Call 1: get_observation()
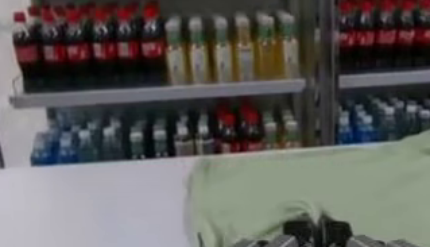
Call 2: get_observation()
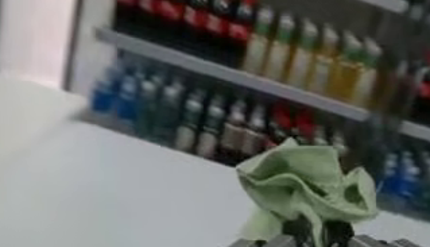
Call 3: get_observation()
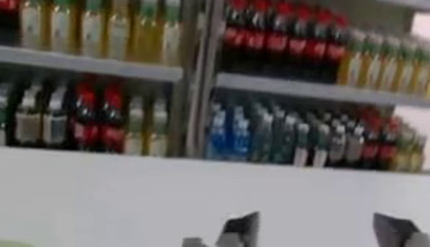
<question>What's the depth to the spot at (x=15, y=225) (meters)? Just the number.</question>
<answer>0.41</answer>
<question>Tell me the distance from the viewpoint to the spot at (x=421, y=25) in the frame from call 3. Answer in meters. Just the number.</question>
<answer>1.74</answer>
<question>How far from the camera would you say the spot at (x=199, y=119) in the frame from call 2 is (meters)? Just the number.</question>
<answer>1.50</answer>
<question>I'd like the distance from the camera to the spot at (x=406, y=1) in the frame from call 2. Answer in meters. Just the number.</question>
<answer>1.30</answer>
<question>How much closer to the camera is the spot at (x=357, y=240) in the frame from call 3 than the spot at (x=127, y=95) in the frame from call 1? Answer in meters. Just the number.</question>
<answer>0.94</answer>
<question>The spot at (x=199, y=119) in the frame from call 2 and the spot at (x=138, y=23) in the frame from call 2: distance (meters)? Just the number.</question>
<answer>0.35</answer>
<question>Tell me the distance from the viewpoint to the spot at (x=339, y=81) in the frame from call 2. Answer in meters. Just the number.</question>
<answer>1.40</answer>
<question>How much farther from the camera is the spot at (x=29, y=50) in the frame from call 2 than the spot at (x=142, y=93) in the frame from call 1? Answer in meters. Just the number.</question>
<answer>0.85</answer>
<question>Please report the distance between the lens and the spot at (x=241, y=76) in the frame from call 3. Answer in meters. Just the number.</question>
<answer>1.37</answer>
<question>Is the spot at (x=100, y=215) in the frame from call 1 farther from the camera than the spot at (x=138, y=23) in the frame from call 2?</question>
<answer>no</answer>
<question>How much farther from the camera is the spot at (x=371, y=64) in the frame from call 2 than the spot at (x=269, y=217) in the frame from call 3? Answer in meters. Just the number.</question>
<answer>0.88</answer>
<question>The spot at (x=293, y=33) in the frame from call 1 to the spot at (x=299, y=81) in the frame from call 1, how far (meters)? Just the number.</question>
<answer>0.16</answer>
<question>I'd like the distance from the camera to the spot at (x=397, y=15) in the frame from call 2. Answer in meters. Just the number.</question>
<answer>1.38</answer>
